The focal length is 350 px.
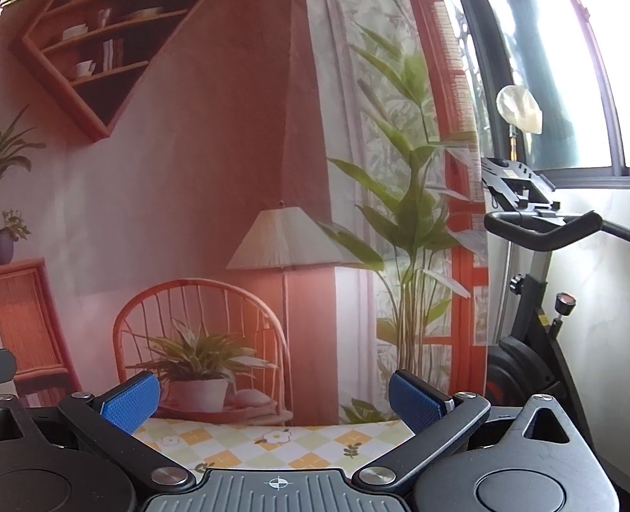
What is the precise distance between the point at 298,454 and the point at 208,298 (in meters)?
0.381

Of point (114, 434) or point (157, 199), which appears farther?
point (157, 199)

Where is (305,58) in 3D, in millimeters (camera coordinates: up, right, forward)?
(451, -10, 716)

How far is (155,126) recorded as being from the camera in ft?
2.218

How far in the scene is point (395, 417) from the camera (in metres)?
0.823

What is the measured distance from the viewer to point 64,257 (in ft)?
2.186

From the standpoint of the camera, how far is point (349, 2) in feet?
2.360

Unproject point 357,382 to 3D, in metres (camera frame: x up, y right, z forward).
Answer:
(-0.307, 0.110, 0.823)

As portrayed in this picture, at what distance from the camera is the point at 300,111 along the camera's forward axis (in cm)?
72.8

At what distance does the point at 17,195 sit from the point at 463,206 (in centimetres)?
109.0

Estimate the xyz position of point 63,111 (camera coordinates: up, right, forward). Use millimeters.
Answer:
(362, -573, 626)

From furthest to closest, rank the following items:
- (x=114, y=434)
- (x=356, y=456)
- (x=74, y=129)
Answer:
(x=74, y=129) → (x=356, y=456) → (x=114, y=434)

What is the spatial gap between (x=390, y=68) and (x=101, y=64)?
0.680m

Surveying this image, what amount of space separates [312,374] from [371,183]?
0.463 meters

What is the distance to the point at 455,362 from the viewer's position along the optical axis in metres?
0.825

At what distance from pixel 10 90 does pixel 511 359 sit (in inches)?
60.72

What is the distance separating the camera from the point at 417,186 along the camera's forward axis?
78.7 centimetres

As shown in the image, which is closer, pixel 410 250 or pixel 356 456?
pixel 356 456

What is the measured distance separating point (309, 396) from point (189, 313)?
353 mm

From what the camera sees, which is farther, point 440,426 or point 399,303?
point 399,303

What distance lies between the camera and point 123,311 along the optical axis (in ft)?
2.336

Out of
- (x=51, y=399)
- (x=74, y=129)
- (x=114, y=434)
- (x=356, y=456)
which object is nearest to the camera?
(x=114, y=434)

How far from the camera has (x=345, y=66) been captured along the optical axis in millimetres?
735
